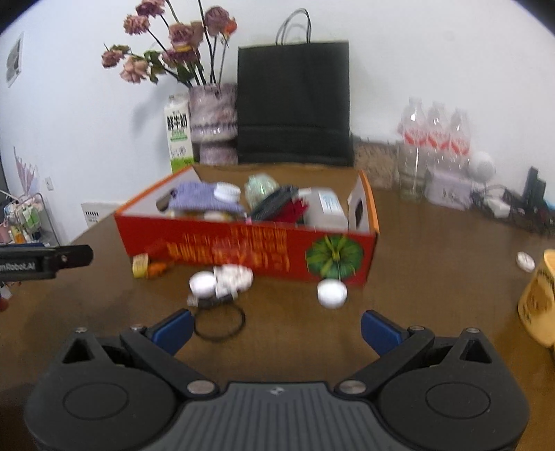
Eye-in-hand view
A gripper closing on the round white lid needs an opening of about 1.2 in.
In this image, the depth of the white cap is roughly 14.7 in.
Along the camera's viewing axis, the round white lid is 10.1 in out.
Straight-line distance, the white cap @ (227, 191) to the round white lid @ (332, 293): 8.7 in.
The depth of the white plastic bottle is 11.5 in.
